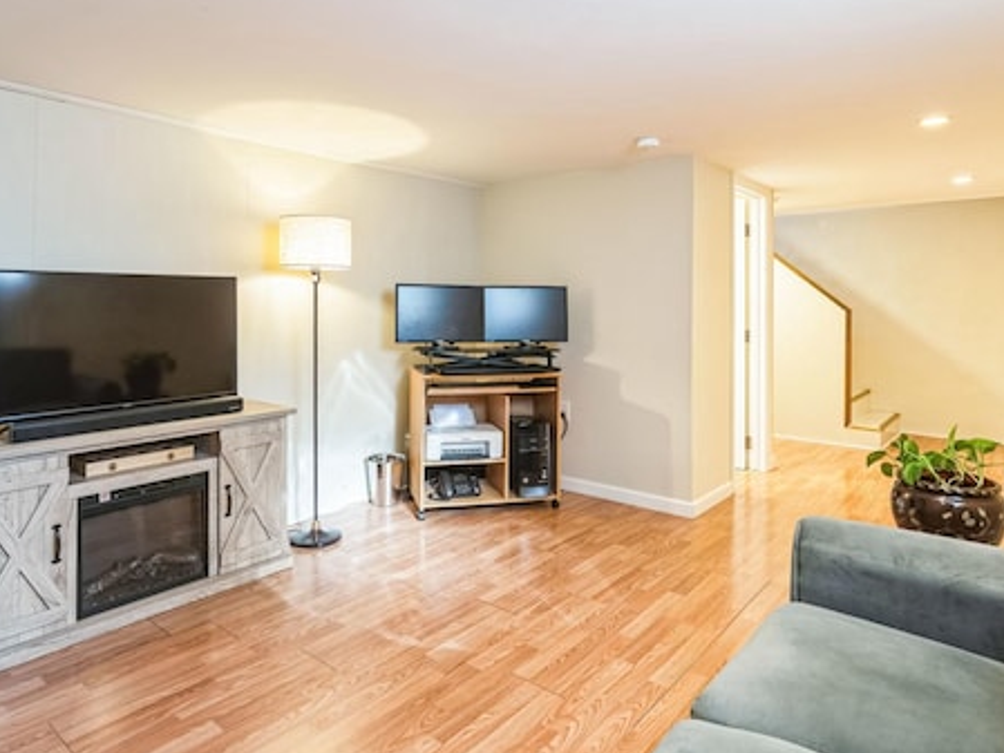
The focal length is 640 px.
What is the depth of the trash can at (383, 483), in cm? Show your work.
Edge pixels: (385, 452), (385, 507)
Actual size ≈ 33.8 cm
Apparent size = 507 − 452 = 55 px
Depth = focal length × actual size ÷ apparent size = 640 × 33.8 ÷ 55 = 393.3 cm
